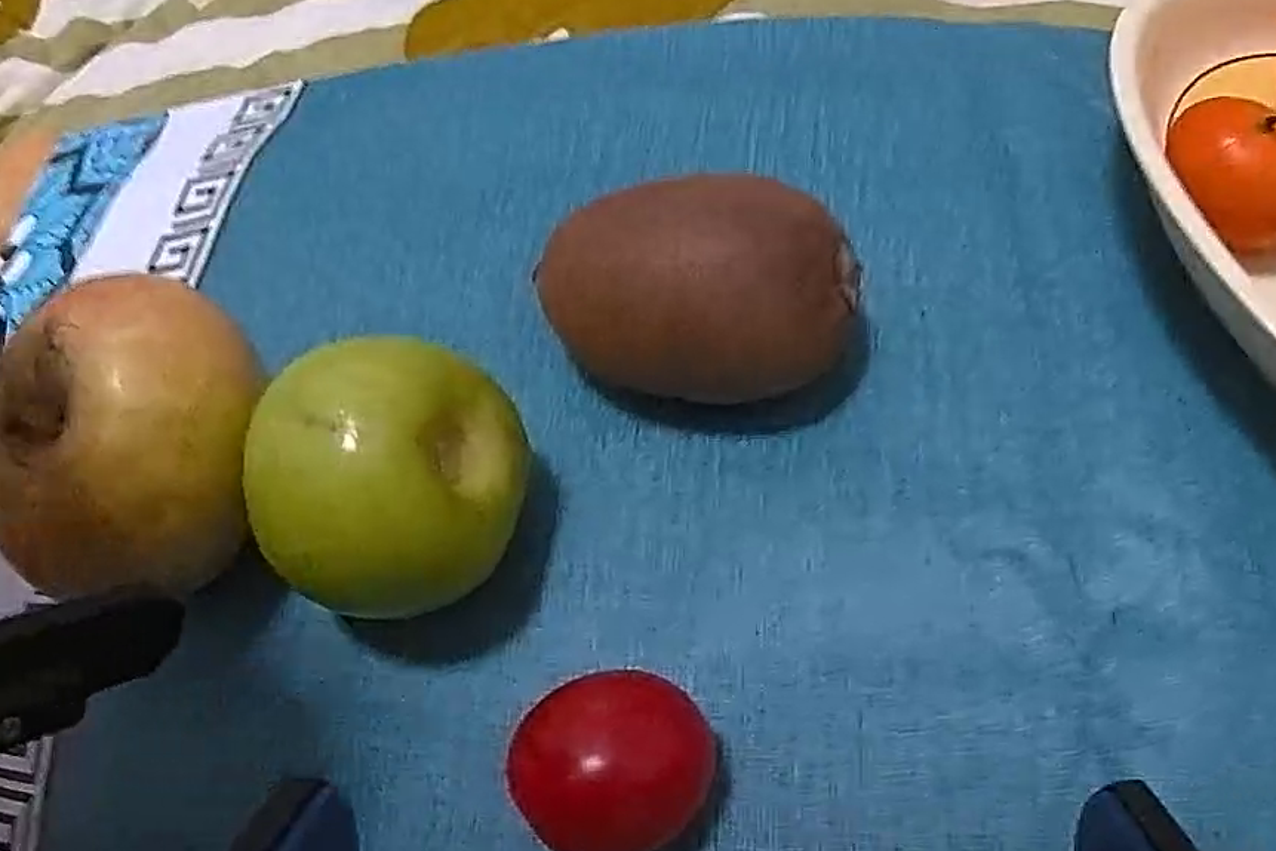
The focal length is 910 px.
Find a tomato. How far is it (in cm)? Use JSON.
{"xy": [612, 765], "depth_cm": 13.5}
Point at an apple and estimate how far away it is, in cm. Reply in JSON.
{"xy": [114, 432], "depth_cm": 13.9}
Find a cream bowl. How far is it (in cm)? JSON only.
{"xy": [1226, 267], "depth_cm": 14.8}
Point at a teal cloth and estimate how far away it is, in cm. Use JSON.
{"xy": [1005, 641], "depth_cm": 16.0}
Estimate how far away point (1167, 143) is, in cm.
18.0
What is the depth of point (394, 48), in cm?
58.7
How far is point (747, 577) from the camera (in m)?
0.17
